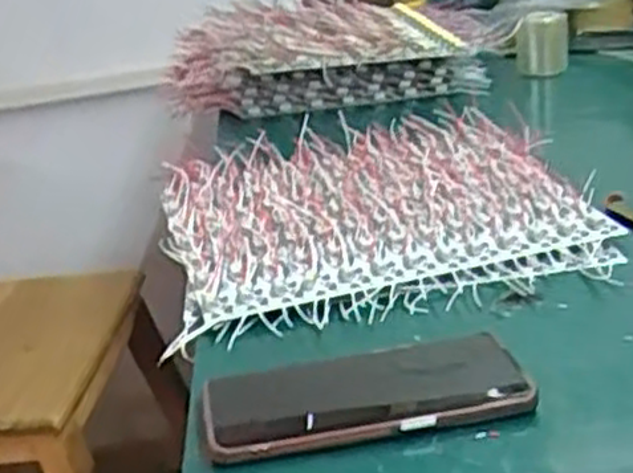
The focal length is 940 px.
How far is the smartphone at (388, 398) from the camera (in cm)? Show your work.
Opposite edges: (202, 427), (526, 372)
Physical size parallel to the image plane: about 16.9 cm
Apparent size = sqrt((526 - 202)^2 + (427 - 372)^2) = 329 px
Distance = focal length * physical size / apparent size = 940 * 16.9 / 329 = 48.3 cm
